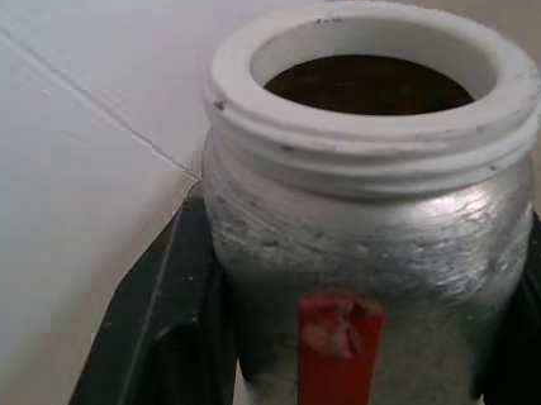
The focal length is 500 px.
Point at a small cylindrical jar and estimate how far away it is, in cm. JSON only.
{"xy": [399, 210], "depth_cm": 5.4}
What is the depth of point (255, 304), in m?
0.064
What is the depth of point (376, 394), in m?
0.065
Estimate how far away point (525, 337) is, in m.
0.063
